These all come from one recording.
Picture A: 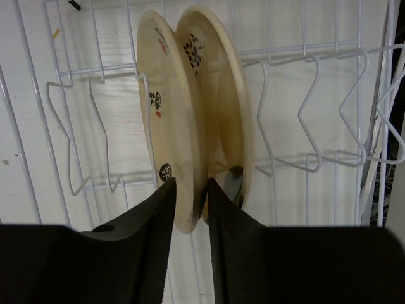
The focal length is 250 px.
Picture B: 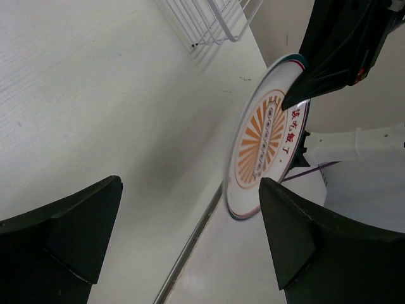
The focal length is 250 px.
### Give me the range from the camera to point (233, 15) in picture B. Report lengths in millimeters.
About 638 millimeters.

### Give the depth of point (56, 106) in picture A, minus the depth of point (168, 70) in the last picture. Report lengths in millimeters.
-223 millimeters.

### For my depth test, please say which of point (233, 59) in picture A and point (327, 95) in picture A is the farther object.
Point (327, 95) in picture A.

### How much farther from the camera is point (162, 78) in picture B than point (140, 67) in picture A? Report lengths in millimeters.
253 millimeters.

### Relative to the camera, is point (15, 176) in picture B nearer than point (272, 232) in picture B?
No.

